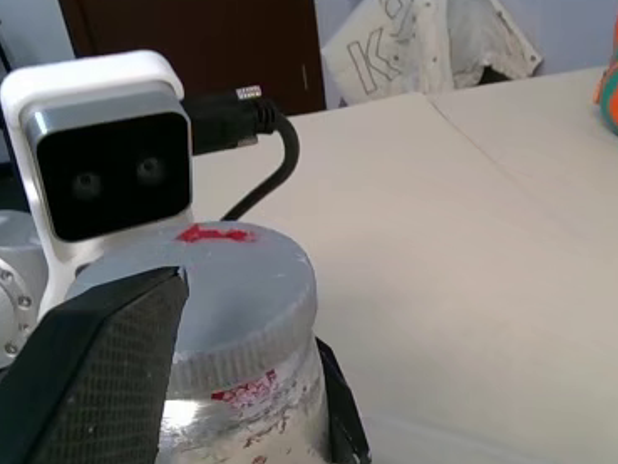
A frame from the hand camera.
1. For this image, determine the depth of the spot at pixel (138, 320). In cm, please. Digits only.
8.4
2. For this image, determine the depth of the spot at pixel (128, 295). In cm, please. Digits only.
8.5
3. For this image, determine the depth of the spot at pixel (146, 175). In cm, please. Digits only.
20.7
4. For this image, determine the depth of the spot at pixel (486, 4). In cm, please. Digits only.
145.6
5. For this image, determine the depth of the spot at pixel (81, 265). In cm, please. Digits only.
22.1
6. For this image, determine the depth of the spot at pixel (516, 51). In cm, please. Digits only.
136.4
